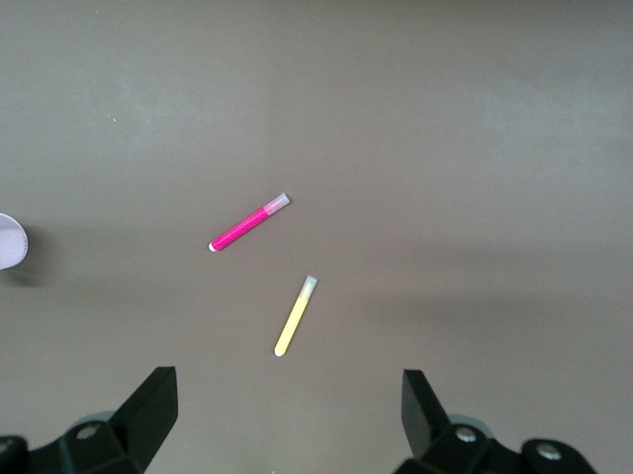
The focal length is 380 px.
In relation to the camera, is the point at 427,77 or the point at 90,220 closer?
the point at 427,77

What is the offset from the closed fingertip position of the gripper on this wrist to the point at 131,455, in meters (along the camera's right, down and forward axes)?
(-0.046, 0.006, -0.050)

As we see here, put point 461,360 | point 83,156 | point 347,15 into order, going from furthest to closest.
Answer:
point 461,360
point 83,156
point 347,15

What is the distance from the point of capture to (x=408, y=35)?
502mm

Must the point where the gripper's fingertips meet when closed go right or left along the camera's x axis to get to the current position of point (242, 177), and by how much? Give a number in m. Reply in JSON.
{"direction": "left", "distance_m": 0.096}

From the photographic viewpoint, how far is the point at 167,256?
56.0 centimetres

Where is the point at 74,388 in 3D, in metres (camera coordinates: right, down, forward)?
(-0.387, 0.238, 0.600)

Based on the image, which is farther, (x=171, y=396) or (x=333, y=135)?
(x=333, y=135)

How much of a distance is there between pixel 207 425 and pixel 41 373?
0.272 meters

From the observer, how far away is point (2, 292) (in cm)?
57.1

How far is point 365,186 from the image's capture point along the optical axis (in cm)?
54.0

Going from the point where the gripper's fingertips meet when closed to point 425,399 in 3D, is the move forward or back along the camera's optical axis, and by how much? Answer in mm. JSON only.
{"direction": "back", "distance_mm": 41}

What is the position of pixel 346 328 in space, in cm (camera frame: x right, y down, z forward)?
(4.2, 13.6, 57.9)

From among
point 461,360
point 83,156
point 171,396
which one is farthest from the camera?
point 461,360

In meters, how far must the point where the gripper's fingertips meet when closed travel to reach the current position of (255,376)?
0.467

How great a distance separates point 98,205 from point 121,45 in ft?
0.725

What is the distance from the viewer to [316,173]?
1.760 feet

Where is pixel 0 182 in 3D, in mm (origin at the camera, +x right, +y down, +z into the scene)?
(-454, -80, 540)

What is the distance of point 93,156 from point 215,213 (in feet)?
0.612

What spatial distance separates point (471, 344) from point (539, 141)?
31.1cm

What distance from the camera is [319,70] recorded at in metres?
0.511

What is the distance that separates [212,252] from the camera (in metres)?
0.558

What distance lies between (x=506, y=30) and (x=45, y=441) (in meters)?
0.929

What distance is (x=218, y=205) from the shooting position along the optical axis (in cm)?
54.5

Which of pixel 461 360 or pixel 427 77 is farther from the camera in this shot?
pixel 461 360

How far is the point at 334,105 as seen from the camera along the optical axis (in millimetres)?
519

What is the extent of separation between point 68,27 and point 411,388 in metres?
0.616
